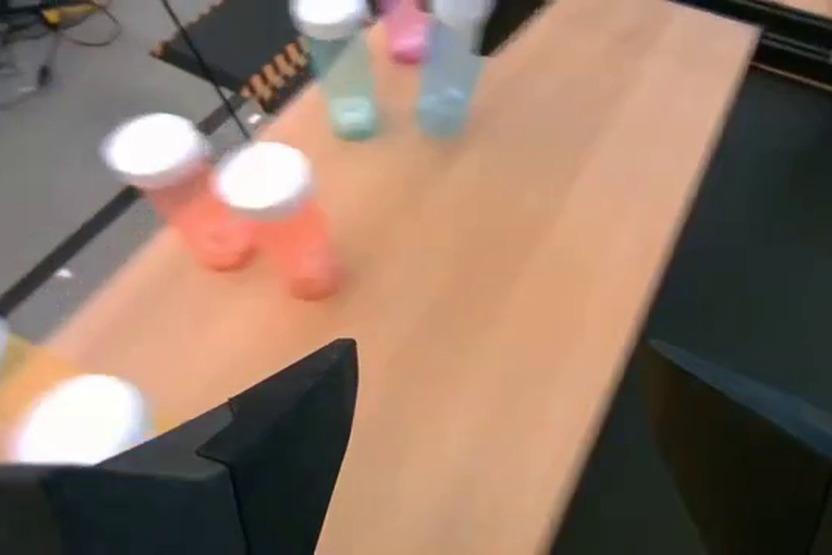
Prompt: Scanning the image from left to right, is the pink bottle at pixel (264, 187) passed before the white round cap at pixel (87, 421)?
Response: No.

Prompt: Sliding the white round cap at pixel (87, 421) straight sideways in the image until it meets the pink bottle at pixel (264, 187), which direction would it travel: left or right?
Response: Right.

